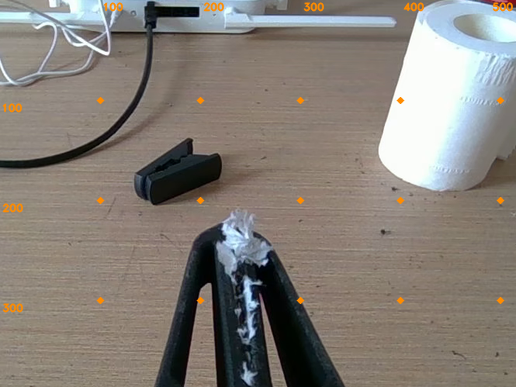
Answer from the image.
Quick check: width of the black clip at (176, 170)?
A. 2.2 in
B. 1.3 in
B.
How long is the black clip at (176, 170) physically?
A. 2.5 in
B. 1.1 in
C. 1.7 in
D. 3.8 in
A.
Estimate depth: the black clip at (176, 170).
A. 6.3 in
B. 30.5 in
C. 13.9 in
C.
